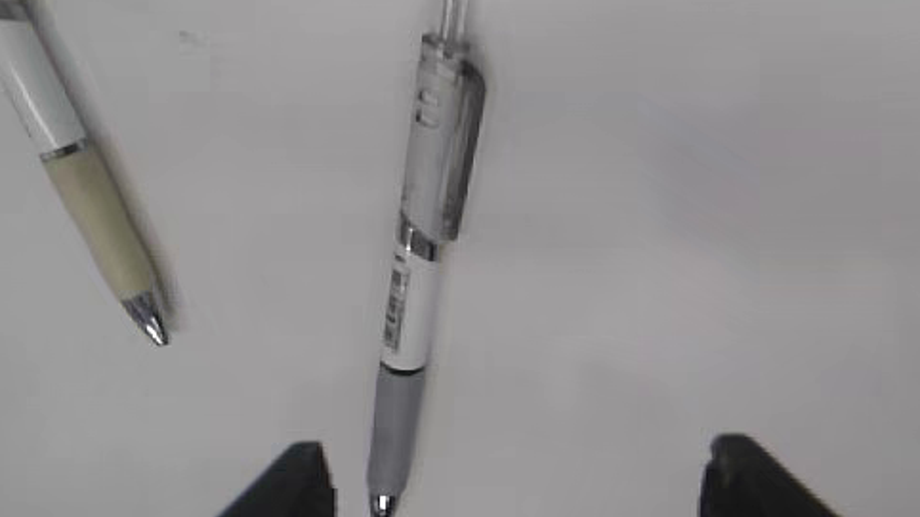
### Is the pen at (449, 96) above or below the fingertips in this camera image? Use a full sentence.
In the camera image, the pen at (449, 96) is above the fingertips.

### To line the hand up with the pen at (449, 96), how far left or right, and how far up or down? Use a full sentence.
Depth aside, aligning with the pen at (449, 96) needs a move of 0.4 inches left and 0.9 inches up.

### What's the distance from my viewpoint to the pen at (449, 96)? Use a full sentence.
The scene depth at the pen at (449, 96) is 8.2 inches.

